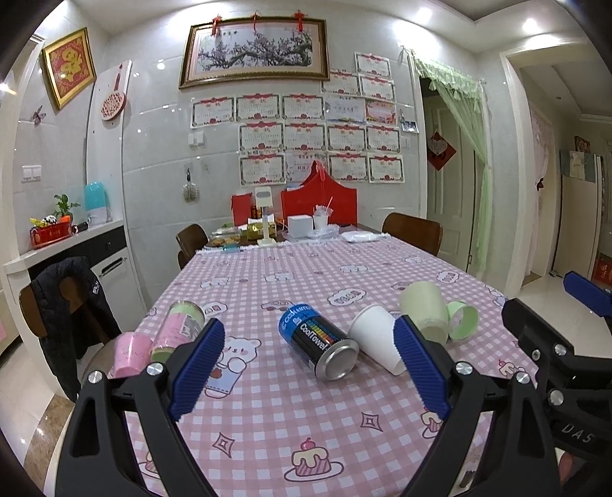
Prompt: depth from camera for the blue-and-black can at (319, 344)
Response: 262 millimeters.

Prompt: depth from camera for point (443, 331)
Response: 274 millimeters.

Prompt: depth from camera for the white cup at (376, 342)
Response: 279 millimeters.

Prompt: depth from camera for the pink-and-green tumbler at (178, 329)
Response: 276 millimeters.

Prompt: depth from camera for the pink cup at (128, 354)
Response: 220 millimeters.

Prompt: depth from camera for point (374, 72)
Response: 1244 millimeters.

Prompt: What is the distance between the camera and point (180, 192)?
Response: 1259 millimeters.

